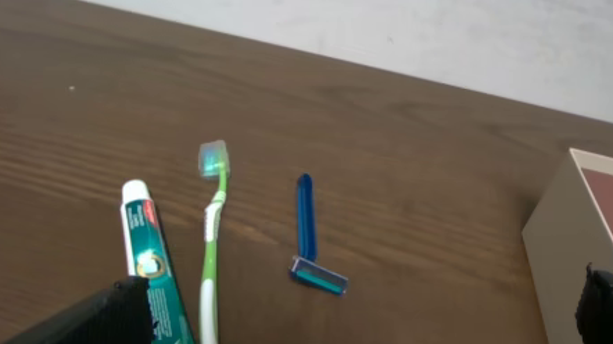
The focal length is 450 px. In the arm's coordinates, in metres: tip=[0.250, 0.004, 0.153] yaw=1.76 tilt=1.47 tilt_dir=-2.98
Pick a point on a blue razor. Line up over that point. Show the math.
Blue razor: at (305, 271)
Spot straight below the gripper: below the picture
Gap right in the picture ≈ 0.004 m
Gap up in the picture ≈ 0.145 m
Picture right, in the arm's axes = (cos(yaw), sin(yaw)) = (cos(1.76), sin(1.76)) = (-0.188, 0.982)
Picture up, in the arm's axes = (-sin(yaw), cos(yaw)) = (-0.982, -0.188)
Move = gap right · picture right + gap up · picture up = 0.004 · (-0.188, 0.982) + 0.145 · (-0.982, -0.188) = (-0.143, -0.023) m
New position = tip + move = (0.250, 0.004) + (-0.143, -0.023) = (0.107, -0.019) m
Length of the move = √((-0.143)² + (-0.023)²) = 0.145 m
Lined up to begin with (within 0.02 m)? 0.145 ≥ 0.02, so no
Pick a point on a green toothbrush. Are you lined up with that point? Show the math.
Green toothbrush: at (212, 151)
Spot straight below the gripper: below the picture
Gap right in the picture ≈ -0.086 m
Gap up in the picture ≈ 0.248 m
Picture right, in the arm's axes = (cos(yaw), sin(yaw)) = (cos(1.76), sin(1.76)) = (-0.188, 0.982)
Picture up, in the arm's axes = (-sin(yaw), cos(yaw)) = (-0.982, -0.188)
Move = gap right · picture right + gap up · picture up = -0.086 · (-0.188, 0.982) + 0.248 · (-0.982, -0.188) = (-0.227, -0.131) m
New position = tip + move = (0.250, 0.004) + (-0.227, -0.131) = (0.023, -0.127) m
Length of the move = √((-0.227)² + (-0.131)²) = 0.262 m
Lined up (within 0.02 m)? 0.262 ≥ 0.02, so no
